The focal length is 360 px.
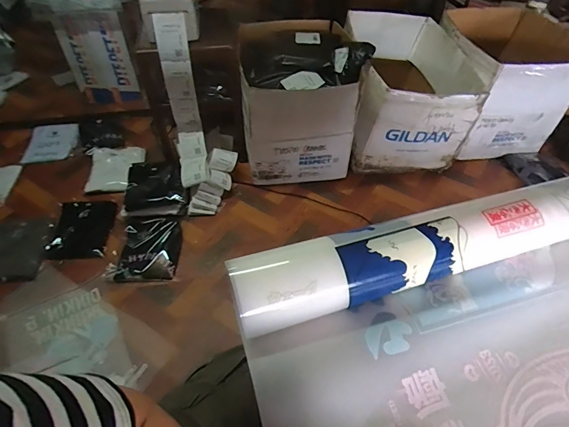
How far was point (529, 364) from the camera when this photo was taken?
44.9 centimetres

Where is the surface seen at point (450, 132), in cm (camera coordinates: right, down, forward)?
(64.1, -31.2, 139.8)

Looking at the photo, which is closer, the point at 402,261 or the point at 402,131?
the point at 402,261

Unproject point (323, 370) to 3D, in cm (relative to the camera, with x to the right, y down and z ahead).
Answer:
(4.7, 18.8, 43.3)

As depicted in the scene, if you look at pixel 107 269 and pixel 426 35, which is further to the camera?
pixel 426 35

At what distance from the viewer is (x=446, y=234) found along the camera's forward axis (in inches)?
18.86

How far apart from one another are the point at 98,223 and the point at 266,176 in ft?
2.125

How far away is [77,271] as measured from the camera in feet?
3.907

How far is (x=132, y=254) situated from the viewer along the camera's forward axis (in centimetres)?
123.5

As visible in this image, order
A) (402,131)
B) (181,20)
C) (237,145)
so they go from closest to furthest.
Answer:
(181,20) < (402,131) < (237,145)

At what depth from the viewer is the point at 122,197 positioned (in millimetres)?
1380

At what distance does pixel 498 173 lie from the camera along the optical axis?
1552 millimetres

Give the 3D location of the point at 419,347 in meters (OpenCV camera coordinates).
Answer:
(0.166, 0.165, 0.447)

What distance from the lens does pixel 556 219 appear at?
1.667 ft

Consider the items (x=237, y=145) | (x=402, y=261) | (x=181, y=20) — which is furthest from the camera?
(x=237, y=145)

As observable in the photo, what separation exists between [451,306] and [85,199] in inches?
52.31

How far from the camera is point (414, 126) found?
1362 mm

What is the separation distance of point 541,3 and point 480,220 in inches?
67.64

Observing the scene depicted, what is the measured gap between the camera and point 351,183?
59.89 inches

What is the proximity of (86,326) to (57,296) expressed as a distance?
150mm

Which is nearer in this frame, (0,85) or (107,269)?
(107,269)

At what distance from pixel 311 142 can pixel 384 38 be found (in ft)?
2.160

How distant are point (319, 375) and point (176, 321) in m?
0.816
